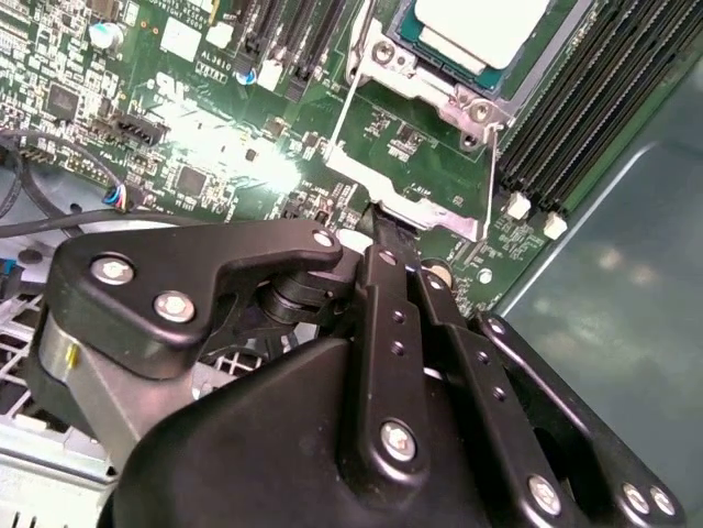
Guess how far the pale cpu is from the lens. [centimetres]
16.1cm.
